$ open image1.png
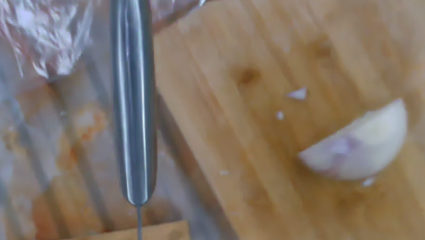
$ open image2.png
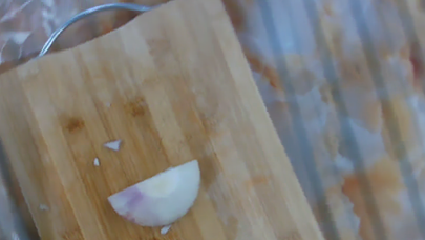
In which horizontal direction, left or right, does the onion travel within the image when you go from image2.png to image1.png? right
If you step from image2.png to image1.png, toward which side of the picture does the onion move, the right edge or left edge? right edge
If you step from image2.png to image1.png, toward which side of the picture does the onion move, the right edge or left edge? right edge
